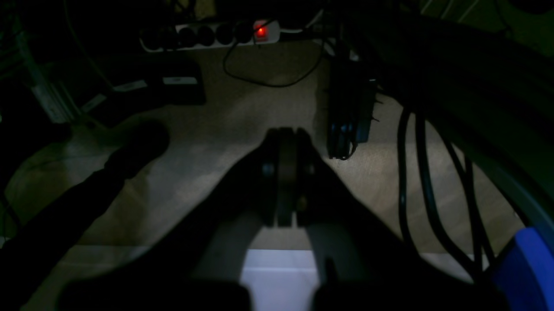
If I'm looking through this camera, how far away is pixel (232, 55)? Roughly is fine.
480 mm
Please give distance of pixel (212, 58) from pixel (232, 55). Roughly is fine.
41 mm
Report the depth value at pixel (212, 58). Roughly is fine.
481 mm
